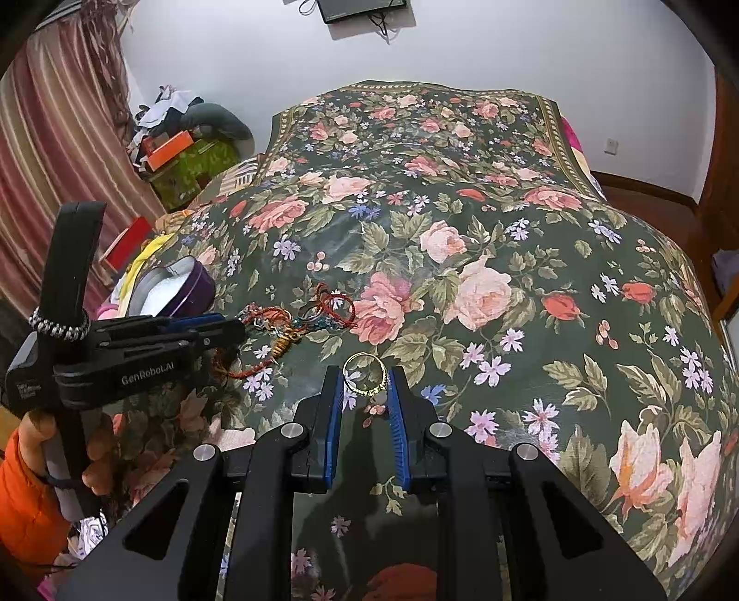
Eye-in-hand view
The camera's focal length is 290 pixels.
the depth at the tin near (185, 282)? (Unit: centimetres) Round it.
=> 22 centimetres or so.
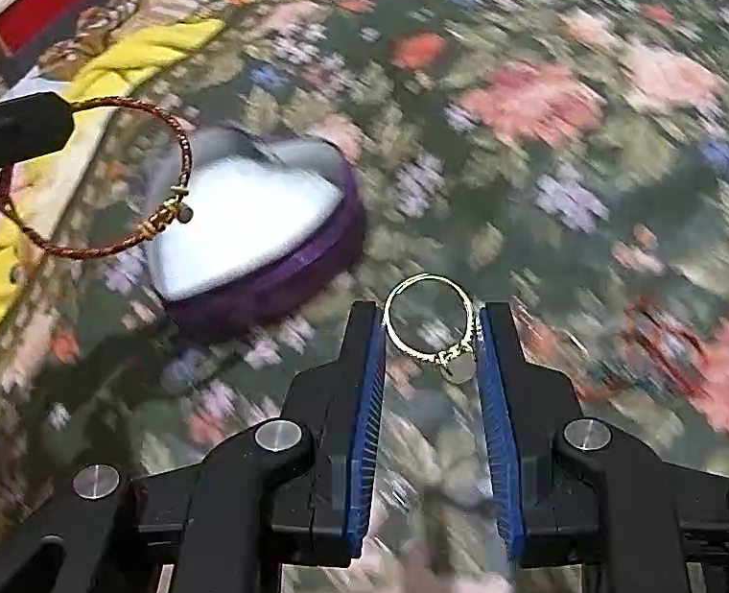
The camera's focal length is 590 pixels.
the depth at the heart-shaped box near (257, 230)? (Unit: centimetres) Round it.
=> 25 centimetres or so.
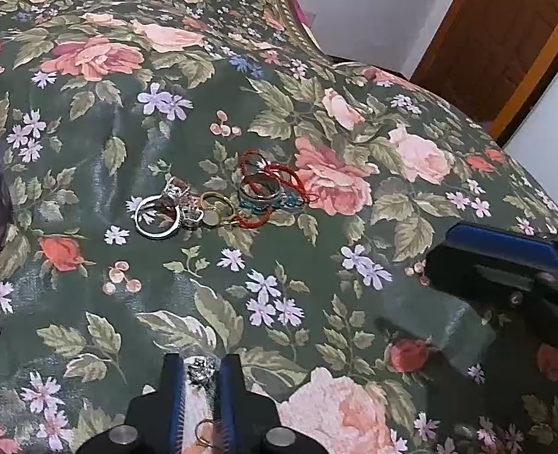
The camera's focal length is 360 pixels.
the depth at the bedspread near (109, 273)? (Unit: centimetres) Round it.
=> 13 centimetres or so.
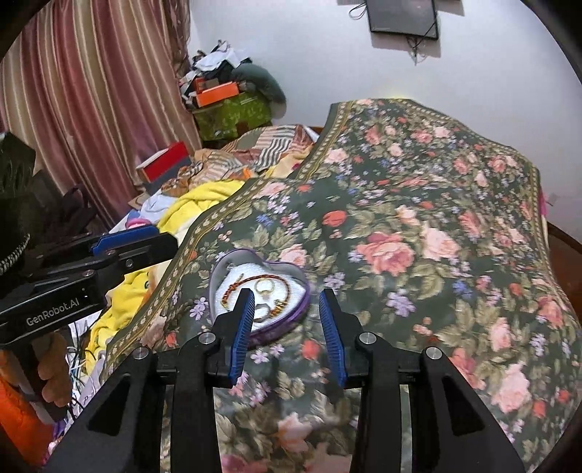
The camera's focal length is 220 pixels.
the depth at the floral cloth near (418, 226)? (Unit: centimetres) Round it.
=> 24 centimetres or so.
